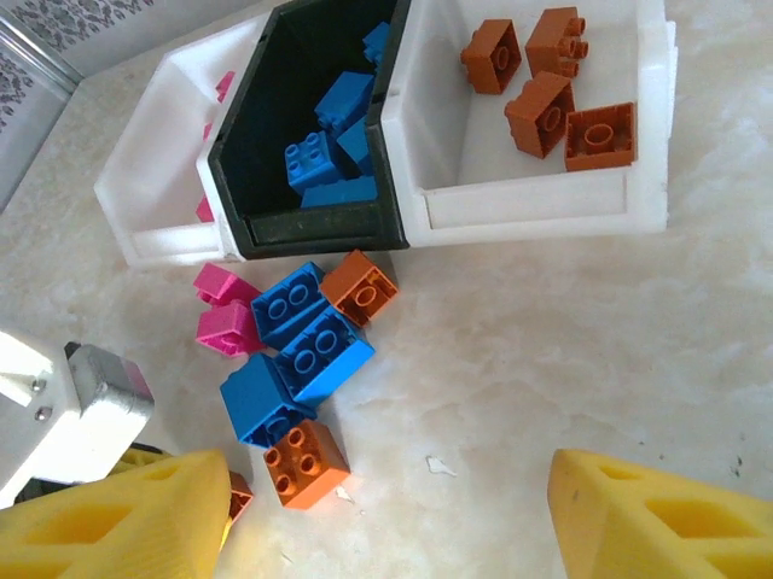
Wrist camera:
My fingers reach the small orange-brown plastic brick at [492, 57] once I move 0.065 m to the right, 0.078 m up and 0.255 m forward.
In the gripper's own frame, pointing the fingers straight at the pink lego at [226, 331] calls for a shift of 0.096 m to the left and 0.071 m down.
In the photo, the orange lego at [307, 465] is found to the left of the gripper.
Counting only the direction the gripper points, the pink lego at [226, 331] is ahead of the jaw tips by 0.178 m.
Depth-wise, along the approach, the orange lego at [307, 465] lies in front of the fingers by 0.104 m.
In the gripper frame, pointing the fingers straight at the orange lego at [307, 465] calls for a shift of 0.039 m to the left and 0.103 m down.
